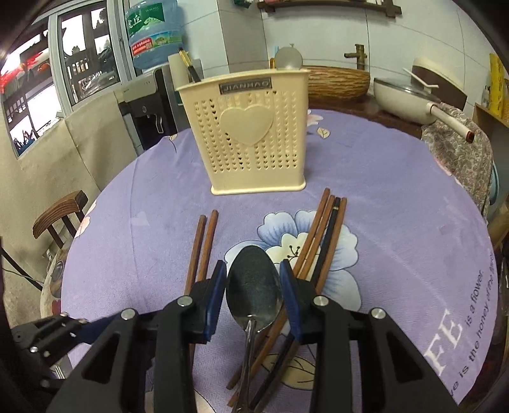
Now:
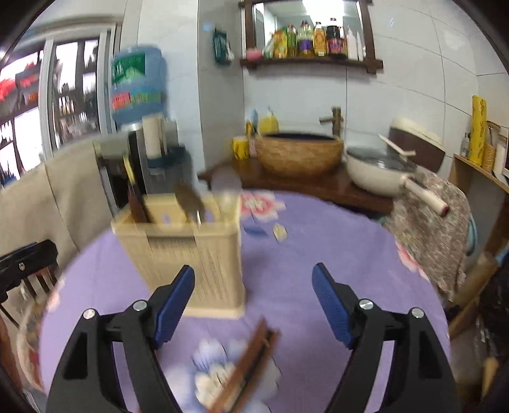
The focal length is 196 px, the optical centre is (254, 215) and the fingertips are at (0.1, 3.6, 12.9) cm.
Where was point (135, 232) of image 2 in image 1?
[205, 82]
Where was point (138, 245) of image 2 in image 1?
[206, 98]
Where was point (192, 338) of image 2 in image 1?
[255, 213]
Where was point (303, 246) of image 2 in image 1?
[348, 142]
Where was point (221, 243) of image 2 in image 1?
[297, 83]
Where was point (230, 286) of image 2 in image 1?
[298, 146]
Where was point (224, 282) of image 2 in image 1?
[293, 139]
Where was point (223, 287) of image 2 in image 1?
[291, 148]
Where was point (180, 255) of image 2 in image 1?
[252, 102]
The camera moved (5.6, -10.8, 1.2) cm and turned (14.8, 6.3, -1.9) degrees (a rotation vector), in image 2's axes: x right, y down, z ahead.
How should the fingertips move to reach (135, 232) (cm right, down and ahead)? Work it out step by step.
Same point in image 1: (205, 82)
Lens distortion: too large to triangulate
Depth ≈ 16.8 cm
Right of the camera ≈ -11.7 cm
Down from the camera ≈ 1.7 cm
Offset = (right, down, depth) − fingertips = (-11.7, 1.7, 16.8) − (0.1, 3.6, 12.9) = (-11.8, -1.9, 3.9) cm
Between the fingers? no
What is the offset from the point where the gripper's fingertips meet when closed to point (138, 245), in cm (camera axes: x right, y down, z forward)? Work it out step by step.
Same point in image 1: (206, 98)
Lens distortion: too large to triangulate
Depth ≈ 17.7 cm
Right of the camera ≈ -12.1 cm
Down from the camera ≈ 3.1 cm
Offset = (right, down, depth) − fingertips = (-12.1, 3.1, 17.7) − (0.1, 3.6, 12.9) = (-12.2, -0.5, 4.8) cm
Between the fingers? no
